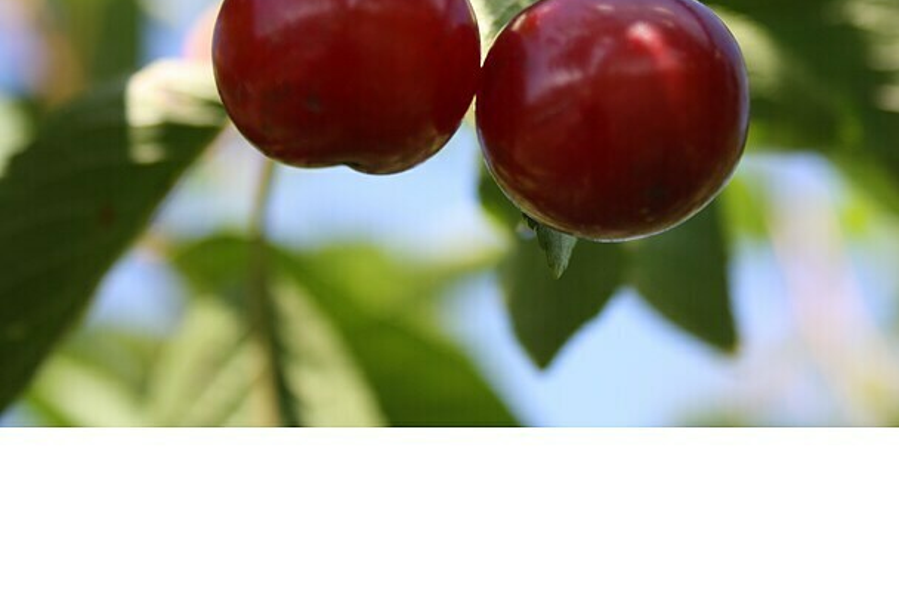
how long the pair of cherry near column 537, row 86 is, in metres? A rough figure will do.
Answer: 0.04 metres.
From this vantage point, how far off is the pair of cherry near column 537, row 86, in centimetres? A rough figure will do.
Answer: 17 centimetres.
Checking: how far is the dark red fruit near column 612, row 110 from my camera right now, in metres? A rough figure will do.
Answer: 0.16 metres.
